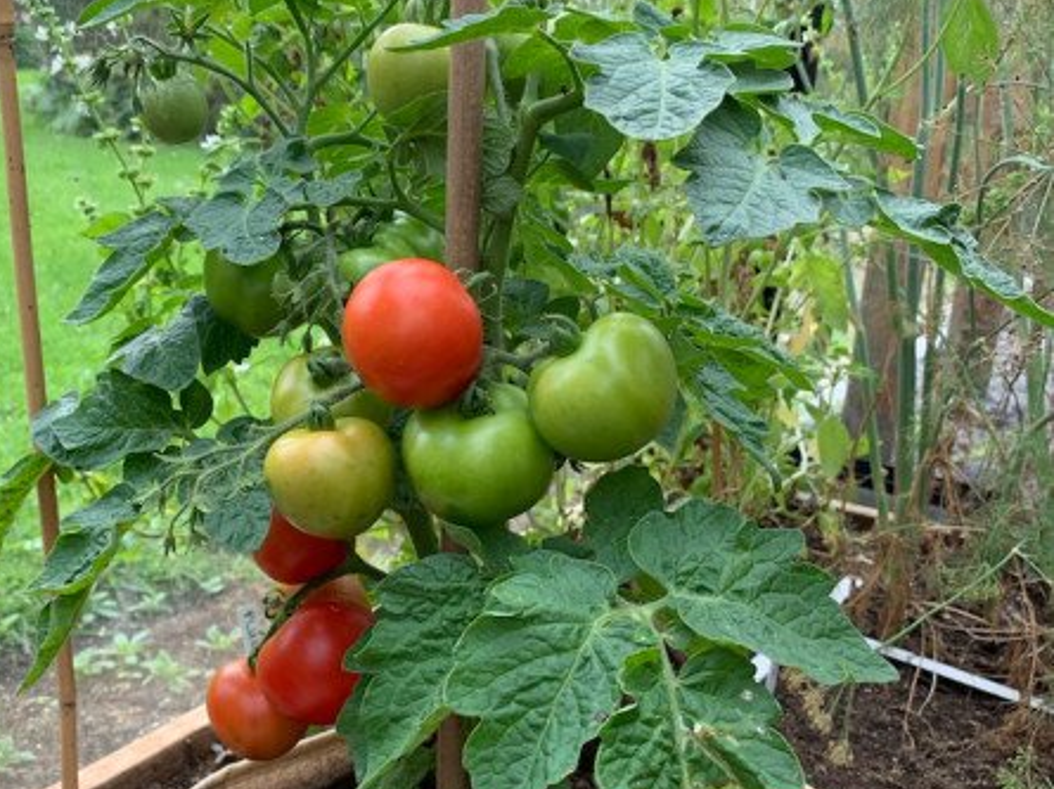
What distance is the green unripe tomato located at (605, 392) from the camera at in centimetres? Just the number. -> 83.7
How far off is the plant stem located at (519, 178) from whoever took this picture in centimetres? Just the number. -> 91.4
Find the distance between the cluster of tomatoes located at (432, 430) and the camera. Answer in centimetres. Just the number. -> 87.1
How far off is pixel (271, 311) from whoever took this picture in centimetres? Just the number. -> 94.6
